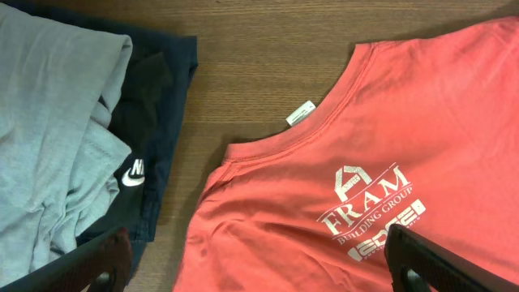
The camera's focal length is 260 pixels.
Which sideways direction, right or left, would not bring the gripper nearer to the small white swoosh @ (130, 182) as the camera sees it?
right
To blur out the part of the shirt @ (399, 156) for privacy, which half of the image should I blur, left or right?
right
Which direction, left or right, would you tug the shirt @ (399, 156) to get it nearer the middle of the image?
left
